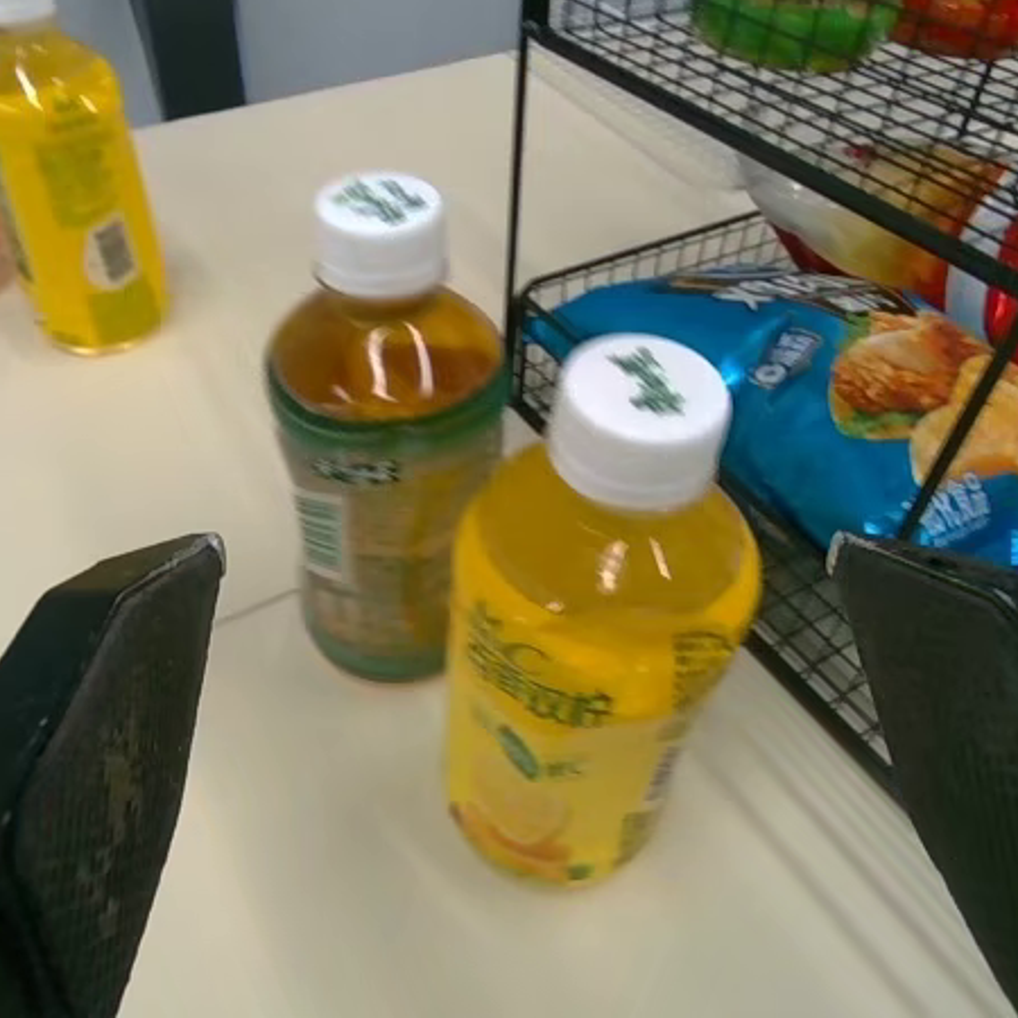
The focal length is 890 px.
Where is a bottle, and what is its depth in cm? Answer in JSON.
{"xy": [609, 566], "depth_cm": 16.4}
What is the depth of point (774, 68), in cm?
26.2
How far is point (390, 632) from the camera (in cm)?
26.2
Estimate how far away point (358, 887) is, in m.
0.242
